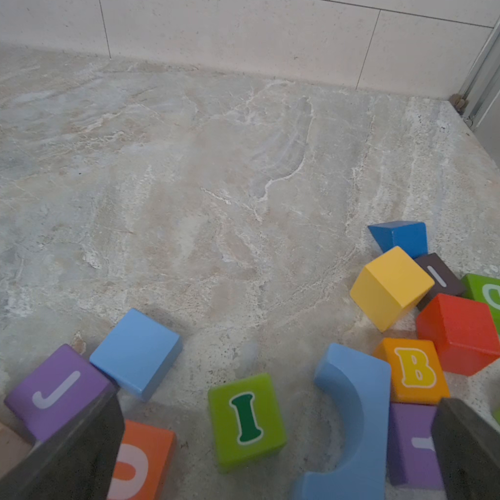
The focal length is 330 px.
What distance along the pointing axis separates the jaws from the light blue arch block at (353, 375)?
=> Roughly 1.6 inches ahead of the tips.
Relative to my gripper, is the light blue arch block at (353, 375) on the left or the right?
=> Easy: right.
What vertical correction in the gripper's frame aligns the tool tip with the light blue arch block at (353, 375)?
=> You'd move 1.3 inches down.
